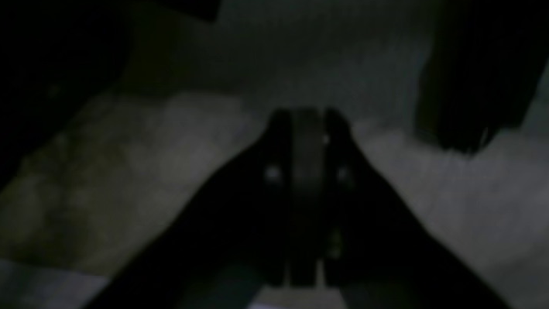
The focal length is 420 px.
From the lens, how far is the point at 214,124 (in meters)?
0.412

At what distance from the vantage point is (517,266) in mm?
435

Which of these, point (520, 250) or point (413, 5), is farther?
point (520, 250)

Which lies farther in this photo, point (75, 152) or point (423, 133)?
point (75, 152)

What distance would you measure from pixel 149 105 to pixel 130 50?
0.054m

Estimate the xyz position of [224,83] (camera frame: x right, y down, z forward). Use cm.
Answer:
(-4.5, -6.5, 38.7)

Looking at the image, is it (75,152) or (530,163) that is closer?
(530,163)

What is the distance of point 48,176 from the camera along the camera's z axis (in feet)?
1.590

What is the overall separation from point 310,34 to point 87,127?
250 millimetres

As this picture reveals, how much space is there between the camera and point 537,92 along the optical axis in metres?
0.340

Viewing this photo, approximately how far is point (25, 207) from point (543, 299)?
61.3 cm

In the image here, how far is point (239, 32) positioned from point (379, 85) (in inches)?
5.00

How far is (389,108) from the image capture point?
14.52 inches

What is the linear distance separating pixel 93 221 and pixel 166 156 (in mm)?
146

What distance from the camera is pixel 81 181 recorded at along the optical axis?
1.576 ft

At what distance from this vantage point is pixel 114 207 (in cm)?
49.4

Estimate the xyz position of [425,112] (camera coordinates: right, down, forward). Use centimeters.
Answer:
(13.3, -3.7, 36.5)

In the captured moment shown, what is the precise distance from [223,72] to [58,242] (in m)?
0.334

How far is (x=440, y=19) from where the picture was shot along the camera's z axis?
0.324 meters

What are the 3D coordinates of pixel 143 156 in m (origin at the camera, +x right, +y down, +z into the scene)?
(-0.136, 0.002, 0.448)

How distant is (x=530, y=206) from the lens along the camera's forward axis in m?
0.397
